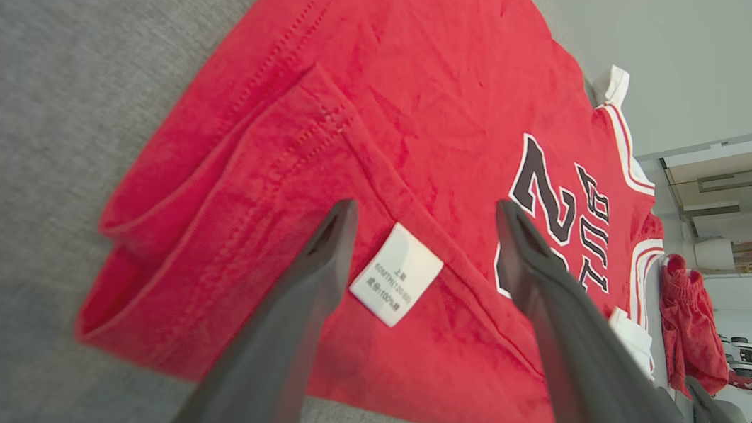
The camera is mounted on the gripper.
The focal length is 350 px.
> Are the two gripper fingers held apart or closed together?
The gripper fingers are held apart.
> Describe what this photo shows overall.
A red sports jersey with black lettering edged in white is spread over a grey surface, with two dark gripper fingers reaching over it. Part of the cloth is turned to show a small tag. More red fabric and some pale furniture are visible at the right.
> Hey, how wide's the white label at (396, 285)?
It's about 0.030 m across.
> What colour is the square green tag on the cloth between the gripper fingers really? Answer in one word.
White
